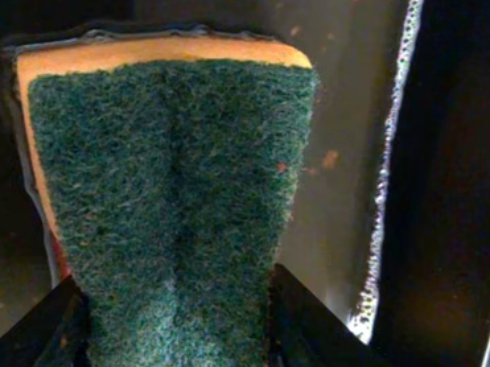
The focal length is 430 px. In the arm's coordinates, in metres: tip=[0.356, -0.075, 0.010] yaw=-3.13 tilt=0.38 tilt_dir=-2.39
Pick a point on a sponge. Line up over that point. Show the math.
Sponge: pixel (168, 118)
Going straight down, the gripper lands at: (177, 286)
Error right in the picture ~ -0.006 m
Error up in the picture ~ 0.039 m
Picture right, in the arm's axes = (cos(yaw), sin(yaw)) = (cos(-3.13), sin(-3.13)) = (-1.000, -0.012)
Picture up, in the arm's axes = (-sin(yaw), cos(yaw)) = (0.012, -1.000)
Move = error right * picture right + error up * picture up = -0.006 * (-1.000, -0.012) + 0.039 * (0.012, -1.000) = (0.006, -0.039) m
Target = tip + move = (0.356, -0.075) + (0.006, -0.039) = (0.362, -0.114) m
Distance to move = sqrt(0.006**2 + (-0.039)**2) = 0.039 m
Lined up before moving (within 0.02 m)? 0.039 >= 0.02, so no
